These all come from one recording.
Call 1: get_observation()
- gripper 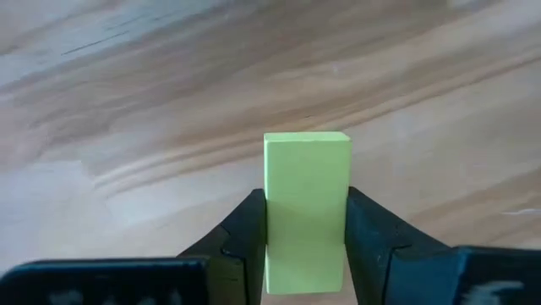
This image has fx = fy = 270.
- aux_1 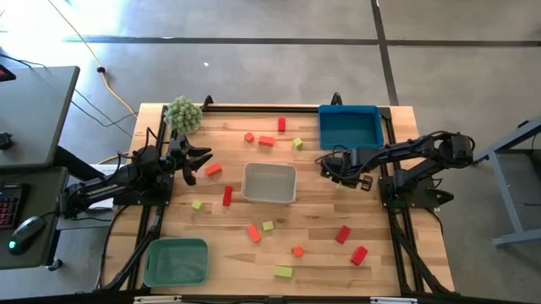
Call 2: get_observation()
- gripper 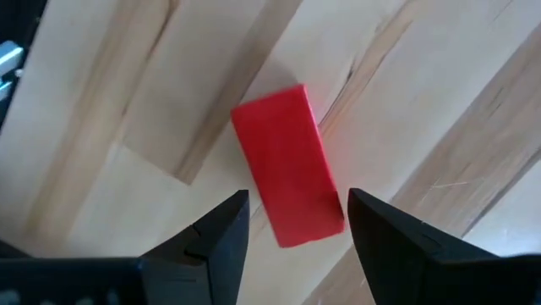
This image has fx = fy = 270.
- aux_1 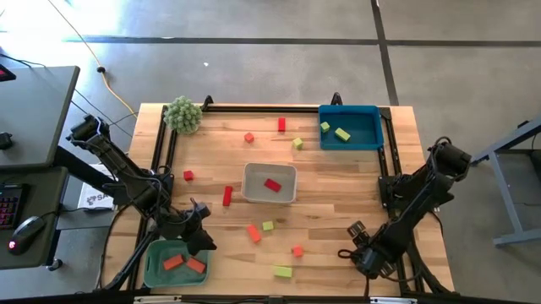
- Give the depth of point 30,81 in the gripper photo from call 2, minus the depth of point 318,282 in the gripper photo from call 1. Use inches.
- 1.2 in
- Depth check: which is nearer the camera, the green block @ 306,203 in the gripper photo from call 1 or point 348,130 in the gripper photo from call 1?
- the green block @ 306,203 in the gripper photo from call 1
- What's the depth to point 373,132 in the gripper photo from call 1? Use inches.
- about 4.9 in
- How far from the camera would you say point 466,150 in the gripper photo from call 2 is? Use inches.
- about 5.1 in
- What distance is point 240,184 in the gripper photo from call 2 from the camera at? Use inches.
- about 5.5 in
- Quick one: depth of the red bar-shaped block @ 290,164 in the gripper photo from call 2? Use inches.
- about 4.1 in
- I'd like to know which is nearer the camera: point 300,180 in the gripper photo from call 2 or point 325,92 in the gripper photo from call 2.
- point 300,180 in the gripper photo from call 2
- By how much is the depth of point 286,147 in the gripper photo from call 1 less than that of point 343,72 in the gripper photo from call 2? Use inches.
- 1.3 in
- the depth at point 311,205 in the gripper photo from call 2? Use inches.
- about 4.3 in
